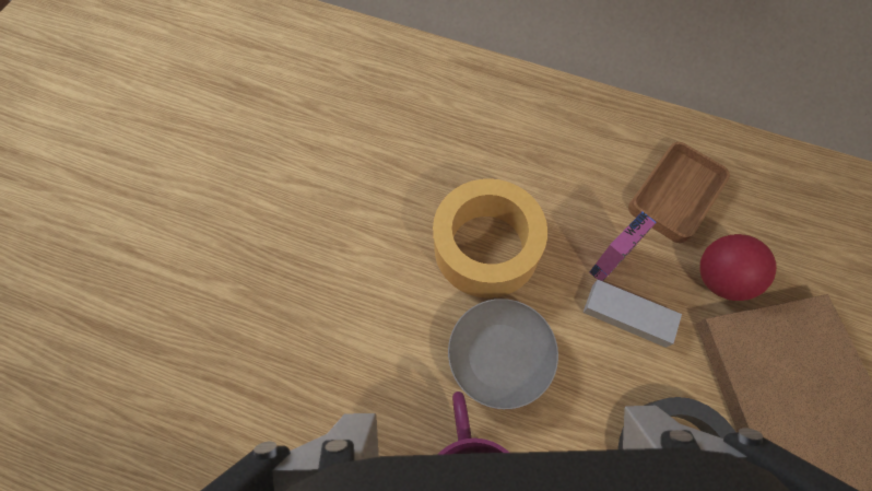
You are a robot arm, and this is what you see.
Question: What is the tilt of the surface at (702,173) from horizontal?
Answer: 1 degree.

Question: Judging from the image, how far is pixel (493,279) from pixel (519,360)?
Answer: 8.5cm.

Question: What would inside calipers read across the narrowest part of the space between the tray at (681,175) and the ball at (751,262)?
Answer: 2.1cm.

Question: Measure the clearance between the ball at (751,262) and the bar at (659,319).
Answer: 4.0cm.

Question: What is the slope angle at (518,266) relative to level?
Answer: 0 degrees.

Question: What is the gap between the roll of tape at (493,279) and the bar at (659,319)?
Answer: 6.1cm.

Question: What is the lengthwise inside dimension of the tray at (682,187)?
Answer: 10.3cm.

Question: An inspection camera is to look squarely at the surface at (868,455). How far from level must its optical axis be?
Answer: 90 degrees.

